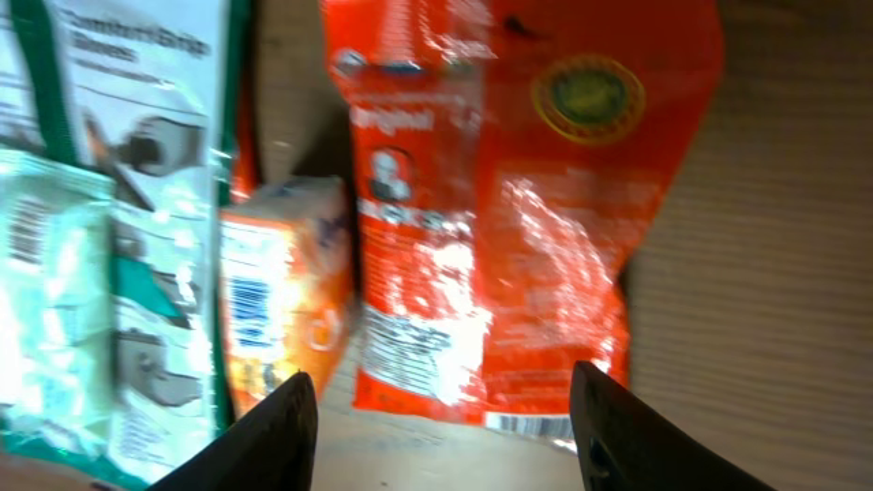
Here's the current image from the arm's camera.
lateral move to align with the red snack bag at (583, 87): right by 4.1 centimetres
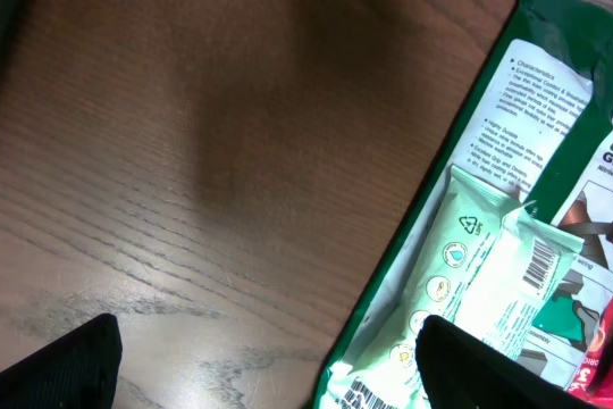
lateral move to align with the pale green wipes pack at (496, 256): right by 11.7 centimetres
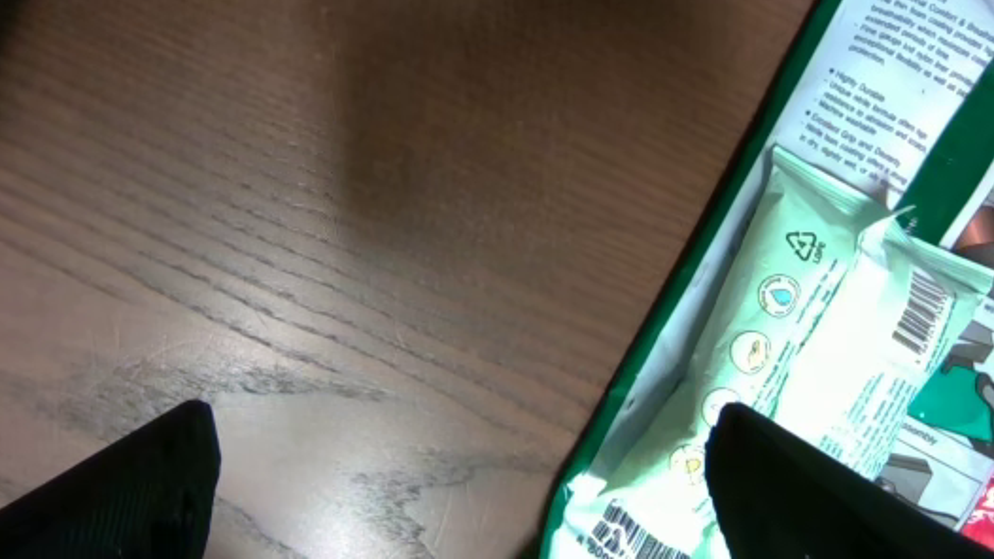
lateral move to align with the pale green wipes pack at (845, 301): right by 11.8 centimetres
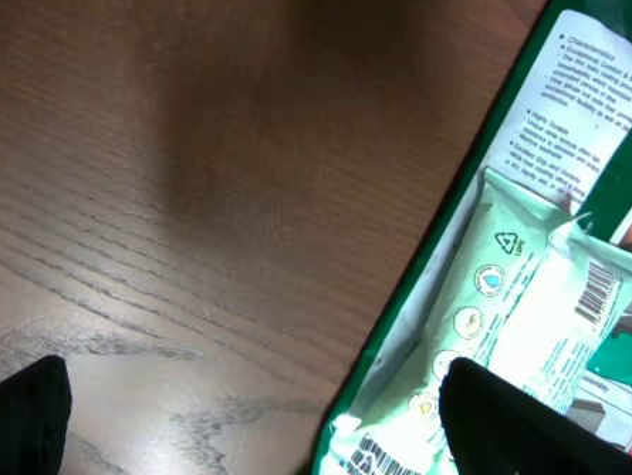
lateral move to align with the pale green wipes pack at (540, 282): right by 11.7 centimetres
